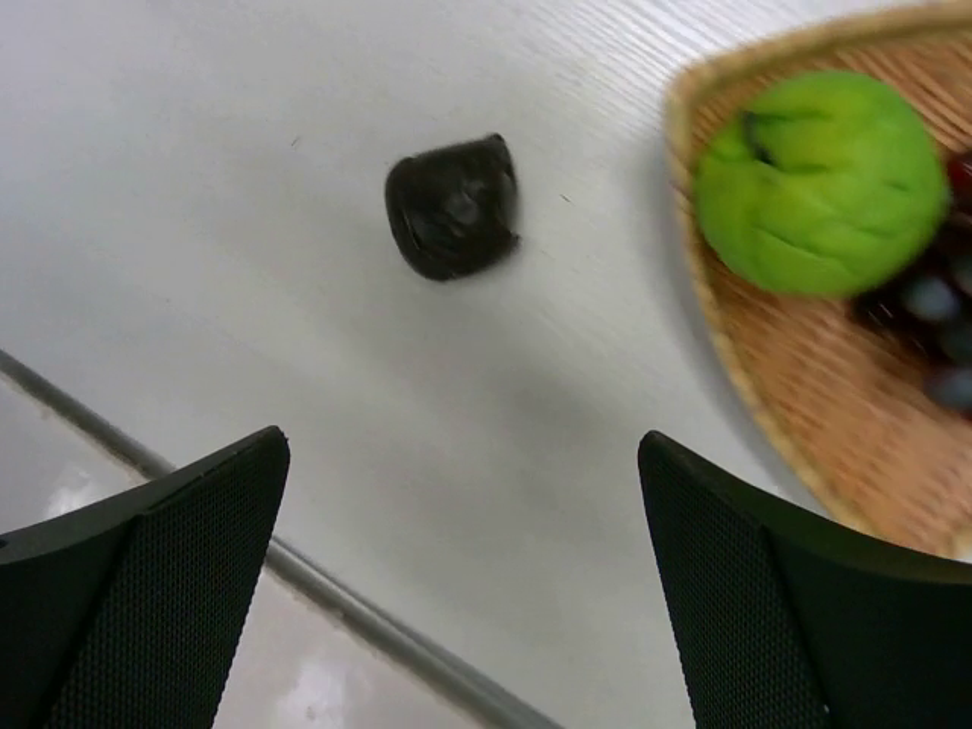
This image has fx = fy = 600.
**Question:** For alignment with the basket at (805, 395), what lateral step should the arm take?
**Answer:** Maybe 13.9 centimetres to the right.

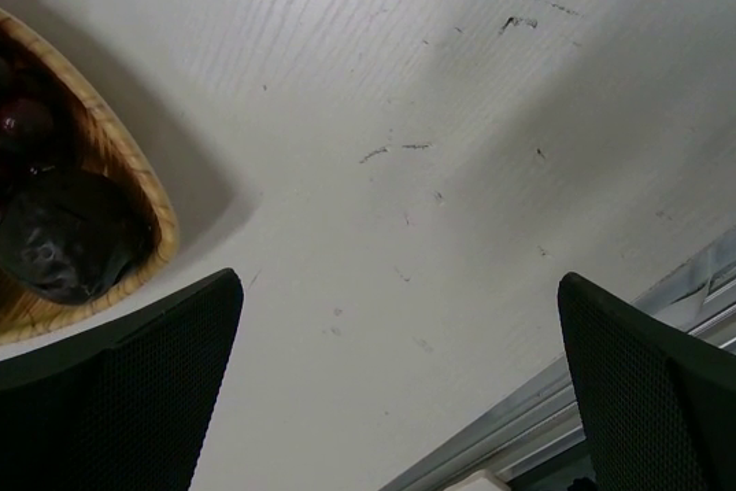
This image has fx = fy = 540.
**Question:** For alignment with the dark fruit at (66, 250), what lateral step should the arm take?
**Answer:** Maybe 14.5 centimetres to the left.

